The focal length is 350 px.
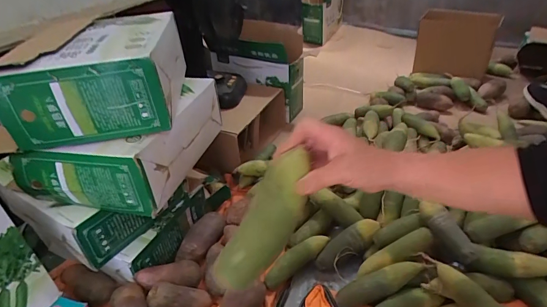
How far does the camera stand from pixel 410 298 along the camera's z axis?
2.469 ft

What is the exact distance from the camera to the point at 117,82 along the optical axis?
0.599m

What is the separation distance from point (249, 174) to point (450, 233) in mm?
605

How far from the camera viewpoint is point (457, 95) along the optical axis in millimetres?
1575

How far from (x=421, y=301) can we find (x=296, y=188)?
21.99 inches

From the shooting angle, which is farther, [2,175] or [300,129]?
[2,175]

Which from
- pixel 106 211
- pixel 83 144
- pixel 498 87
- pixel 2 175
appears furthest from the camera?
pixel 498 87

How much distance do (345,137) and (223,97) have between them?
37.70 inches

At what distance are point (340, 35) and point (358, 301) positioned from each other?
182.1 centimetres

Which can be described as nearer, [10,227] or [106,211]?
[10,227]

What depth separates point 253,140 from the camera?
52.09 inches

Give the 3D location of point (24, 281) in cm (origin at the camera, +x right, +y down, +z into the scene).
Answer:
(-43.5, 22.3, 64.0)

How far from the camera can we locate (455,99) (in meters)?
1.543

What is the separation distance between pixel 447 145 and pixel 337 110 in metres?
0.712

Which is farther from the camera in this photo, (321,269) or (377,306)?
(321,269)

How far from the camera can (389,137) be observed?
114.8 cm

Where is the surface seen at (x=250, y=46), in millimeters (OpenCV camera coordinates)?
(-85, -408, 1349)

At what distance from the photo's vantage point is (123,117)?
2.069ft

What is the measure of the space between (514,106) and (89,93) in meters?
1.575

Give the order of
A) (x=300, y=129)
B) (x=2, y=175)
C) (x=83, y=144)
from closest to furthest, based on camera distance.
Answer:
(x=300, y=129)
(x=83, y=144)
(x=2, y=175)

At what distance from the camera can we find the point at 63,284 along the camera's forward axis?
880 mm

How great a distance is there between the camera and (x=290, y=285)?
33.41 inches

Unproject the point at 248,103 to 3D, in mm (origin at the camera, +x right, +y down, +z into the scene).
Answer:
(-90, -183, 1279)
